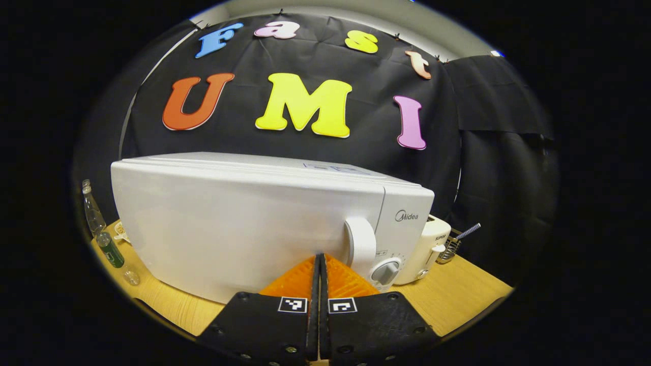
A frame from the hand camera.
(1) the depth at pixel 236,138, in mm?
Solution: Looks like 515mm.
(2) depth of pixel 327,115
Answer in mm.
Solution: The camera is 595mm from pixel 327,115.
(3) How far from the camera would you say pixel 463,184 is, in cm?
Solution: Somewhere near 73cm.
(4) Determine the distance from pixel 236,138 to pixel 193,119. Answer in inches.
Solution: Somewhere around 9in.
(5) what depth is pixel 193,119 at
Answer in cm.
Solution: Its depth is about 43cm.
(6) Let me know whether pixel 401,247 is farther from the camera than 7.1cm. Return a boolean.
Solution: True
